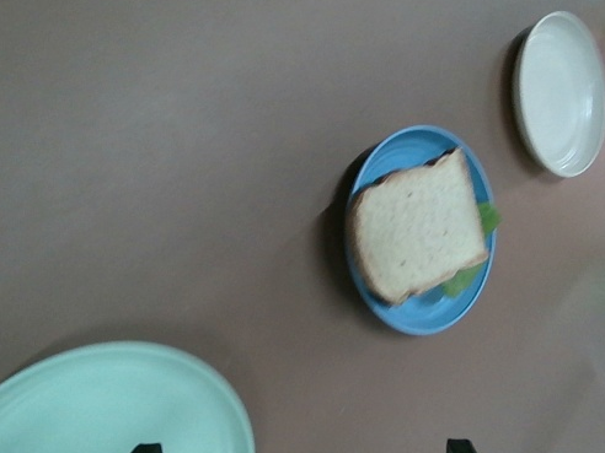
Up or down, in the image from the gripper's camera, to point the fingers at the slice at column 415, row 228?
Up
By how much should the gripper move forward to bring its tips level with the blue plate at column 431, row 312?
32.3 centimetres
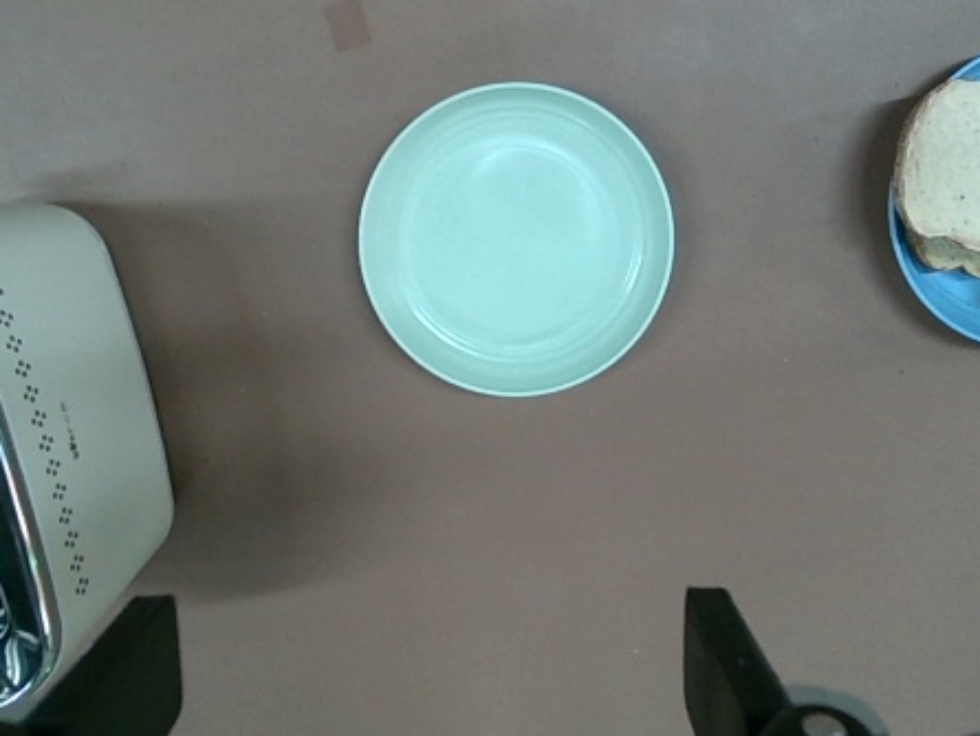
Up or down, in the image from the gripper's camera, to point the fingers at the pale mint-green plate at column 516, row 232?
Up
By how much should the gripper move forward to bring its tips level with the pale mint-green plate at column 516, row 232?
40.1 centimetres
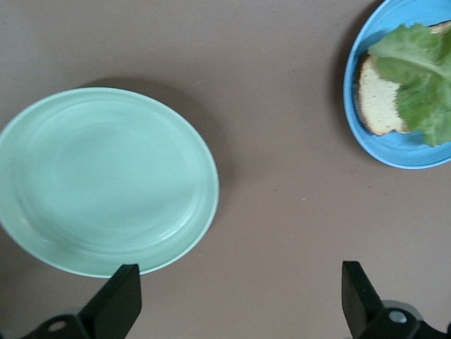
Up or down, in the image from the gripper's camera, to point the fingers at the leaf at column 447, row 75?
Up
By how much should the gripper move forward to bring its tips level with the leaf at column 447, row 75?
17.2 centimetres
